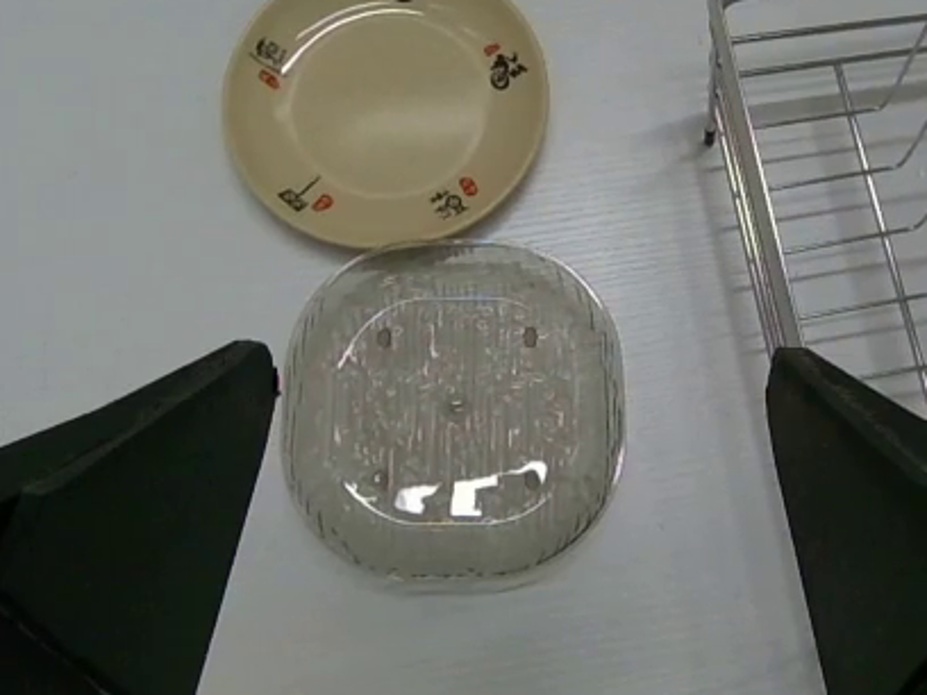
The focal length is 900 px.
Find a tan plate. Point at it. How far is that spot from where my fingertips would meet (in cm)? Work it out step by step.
Where the fingertips would meet: at (514, 365), depth ≈ 14.9 cm
Tan plate: at (389, 80), depth ≈ 43.5 cm
Ahead = object depth − fingertip depth = 43.5 − 14.9 = 28.6 cm
Right of the fingertips ≈ -7.1 cm
Down from the fingertips ≈ -10.7 cm
Total distance = √(ahead² + right² + down²) = √(28.6² + (-7.1)² + (-10.7)²) = 31.4 cm
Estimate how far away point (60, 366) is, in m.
0.396
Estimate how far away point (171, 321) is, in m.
0.403
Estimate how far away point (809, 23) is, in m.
0.455
